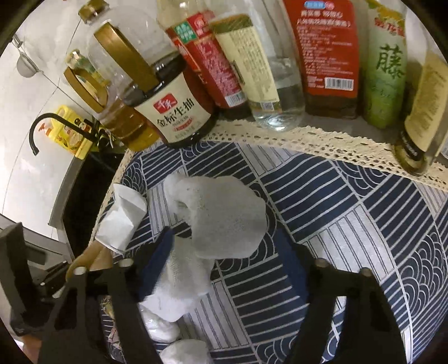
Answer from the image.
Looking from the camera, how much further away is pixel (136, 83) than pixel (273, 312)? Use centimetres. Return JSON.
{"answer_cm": 3.1}

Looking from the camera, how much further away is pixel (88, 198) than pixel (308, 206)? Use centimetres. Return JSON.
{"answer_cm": 42.7}

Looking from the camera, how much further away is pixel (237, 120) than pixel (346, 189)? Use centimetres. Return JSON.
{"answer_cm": 9.4}

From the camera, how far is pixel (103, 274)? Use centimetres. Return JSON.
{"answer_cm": 6.7}

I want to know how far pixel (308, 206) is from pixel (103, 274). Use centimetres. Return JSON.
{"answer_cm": 16.2}

